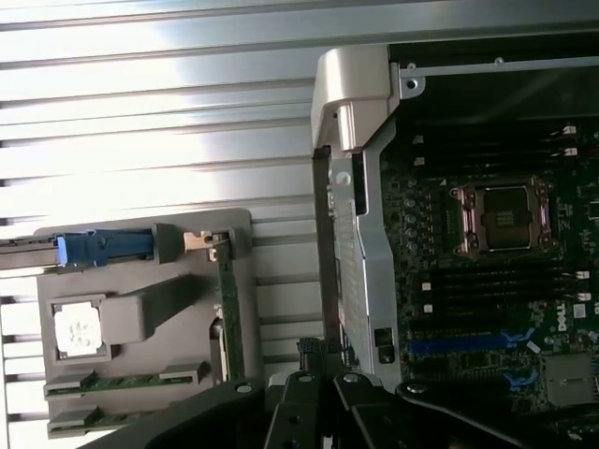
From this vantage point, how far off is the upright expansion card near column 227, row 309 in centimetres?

29.9 cm.

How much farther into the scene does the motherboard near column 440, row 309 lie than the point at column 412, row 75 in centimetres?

14.4 cm.

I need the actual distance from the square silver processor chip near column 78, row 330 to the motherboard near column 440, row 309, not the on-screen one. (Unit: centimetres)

34.6 cm.

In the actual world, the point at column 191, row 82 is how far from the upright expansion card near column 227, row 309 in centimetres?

23.2 cm.

